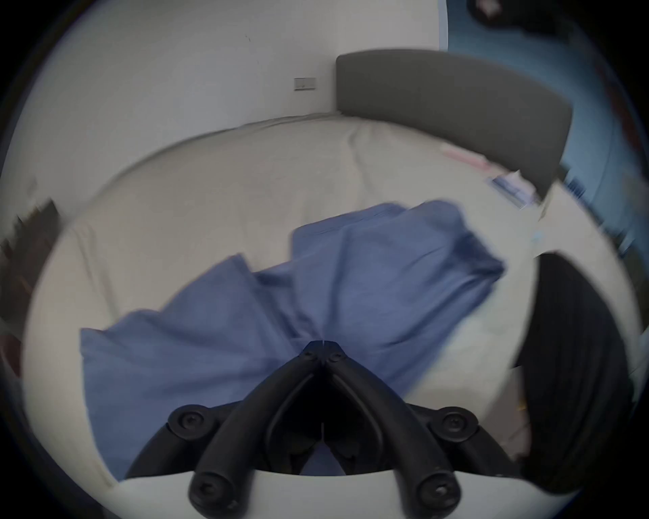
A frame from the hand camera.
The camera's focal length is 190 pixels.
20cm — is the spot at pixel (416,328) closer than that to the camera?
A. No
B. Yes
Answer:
B
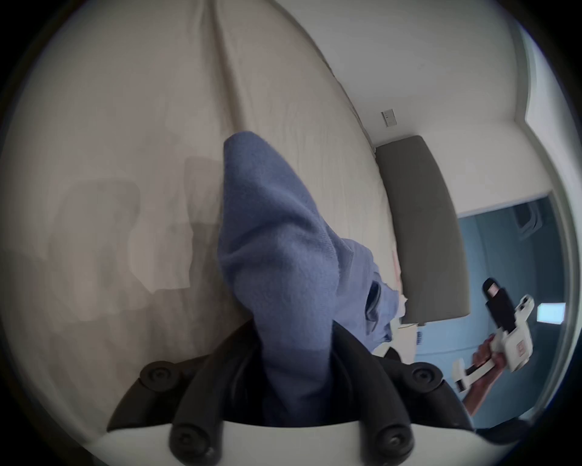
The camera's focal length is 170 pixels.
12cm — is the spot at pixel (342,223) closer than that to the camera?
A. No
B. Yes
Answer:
A
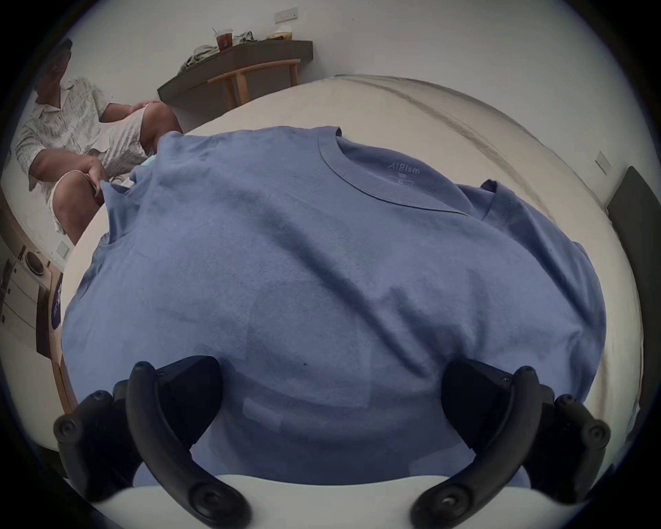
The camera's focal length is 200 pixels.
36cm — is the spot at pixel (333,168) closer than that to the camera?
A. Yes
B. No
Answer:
A
